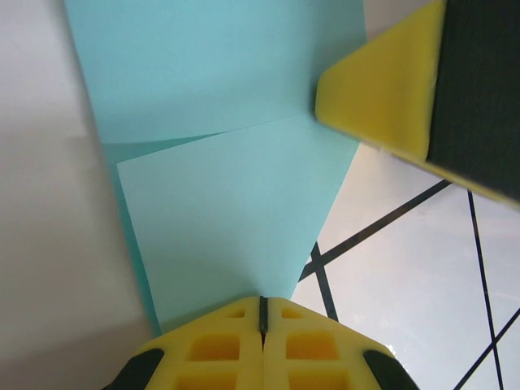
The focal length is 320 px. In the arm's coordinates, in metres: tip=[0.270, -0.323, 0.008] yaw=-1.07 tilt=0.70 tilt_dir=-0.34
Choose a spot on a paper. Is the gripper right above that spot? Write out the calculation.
Paper: pixel (228, 207)
Going straight down, the gripper lands at: (258, 310)
Error right in the picture: about -0.010 m
Error up in the picture: about 0.031 m
Picture right, in the arm's axes = (cos(yaw), sin(yaw)) = (cos(-1.07), sin(-1.07)) = (0.480, -0.877)
Picture up, in the arm's axes = (-sin(yaw), cos(yaw)) = (0.877, 0.480)
Move = error right * picture right + error up * picture up = -0.010 * (0.480, -0.877) + 0.031 * (0.877, 0.480) = (0.022, 0.024) m
New position = tip + move = (0.270, -0.323) + (0.022, 0.024) = (0.292, -0.299) m
Length of the move = sqrt(0.022^2 + 0.024^2) = 0.033 m
Lined up (within 0.02 m)? 0.033 >= 0.02, so no
